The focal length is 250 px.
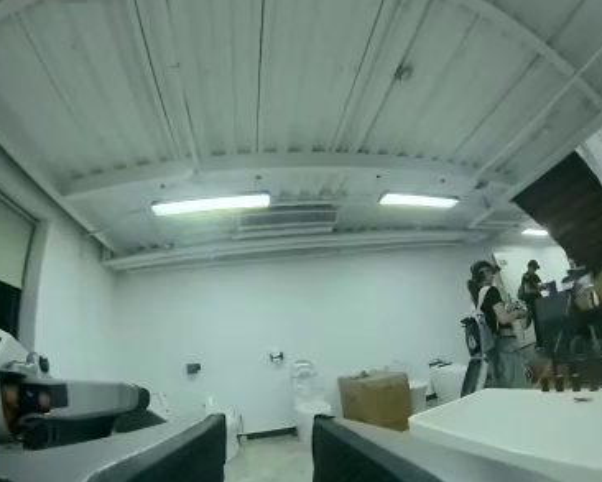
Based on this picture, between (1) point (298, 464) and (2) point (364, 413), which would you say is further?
(2) point (364, 413)

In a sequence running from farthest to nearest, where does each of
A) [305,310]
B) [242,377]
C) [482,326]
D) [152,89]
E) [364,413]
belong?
[305,310] > [242,377] > [364,413] > [482,326] > [152,89]

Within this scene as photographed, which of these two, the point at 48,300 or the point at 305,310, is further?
the point at 305,310

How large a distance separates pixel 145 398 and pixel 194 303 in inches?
131.66

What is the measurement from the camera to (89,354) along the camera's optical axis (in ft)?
6.649

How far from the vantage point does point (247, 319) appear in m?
3.208

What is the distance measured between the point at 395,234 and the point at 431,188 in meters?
0.845

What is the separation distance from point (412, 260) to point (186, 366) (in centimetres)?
388.7

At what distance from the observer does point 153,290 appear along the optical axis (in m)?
3.134

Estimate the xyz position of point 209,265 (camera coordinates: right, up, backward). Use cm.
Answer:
(-132.1, -33.3, -344.3)

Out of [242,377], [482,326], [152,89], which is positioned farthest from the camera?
[242,377]

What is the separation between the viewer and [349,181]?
3.028m

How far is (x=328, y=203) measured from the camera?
9.849 feet

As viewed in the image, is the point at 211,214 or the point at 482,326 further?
the point at 211,214

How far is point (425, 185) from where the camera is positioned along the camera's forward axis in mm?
3272

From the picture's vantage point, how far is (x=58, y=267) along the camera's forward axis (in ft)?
6.152

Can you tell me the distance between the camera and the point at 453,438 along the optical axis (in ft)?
2.834

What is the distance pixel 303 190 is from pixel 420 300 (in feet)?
8.491

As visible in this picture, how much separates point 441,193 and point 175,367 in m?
4.466

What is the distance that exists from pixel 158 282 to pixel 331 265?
258.7 cm

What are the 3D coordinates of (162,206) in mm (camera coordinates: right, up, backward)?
(-1345, 383, -2248)

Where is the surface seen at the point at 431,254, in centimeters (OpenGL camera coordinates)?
(233.2, -17.0, -427.0)

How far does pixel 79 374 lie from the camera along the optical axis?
68.86 inches
